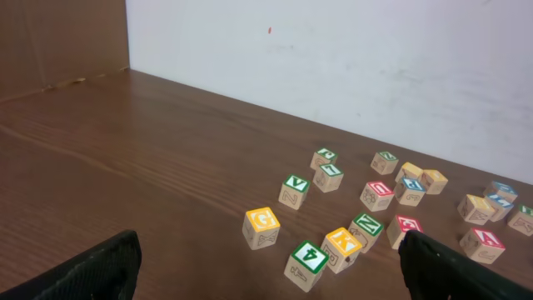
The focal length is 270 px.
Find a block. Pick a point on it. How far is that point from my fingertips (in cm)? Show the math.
Where the fingertips would meet: pixel (265, 246), depth ≈ 9.5 cm
Block: pixel (308, 258), depth ≈ 26.1 cm
Ahead = object depth - fingertip depth = 26.1 - 9.5 = 16.6 cm
Right of the fingertips ≈ 4.0 cm
Down from the fingertips ≈ 7.1 cm
Distance = √(ahead² + right² + down²) = √(16.6² + 4.0² + 7.1²) = 18.5 cm
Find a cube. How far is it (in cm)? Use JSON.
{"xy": [481, 246], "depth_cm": 32.7}
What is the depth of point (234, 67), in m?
0.62
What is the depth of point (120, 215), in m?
0.30
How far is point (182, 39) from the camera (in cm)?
62.7
